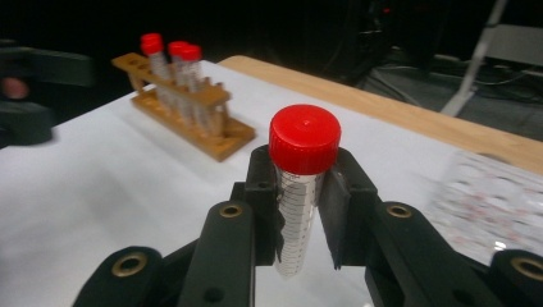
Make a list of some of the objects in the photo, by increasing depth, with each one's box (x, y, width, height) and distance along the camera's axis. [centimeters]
1. clear plastic tray: [426, 152, 117, 113]; 19.5 cm
2. wooden test tube rack: [113, 52, 142, 109]; 37.4 cm

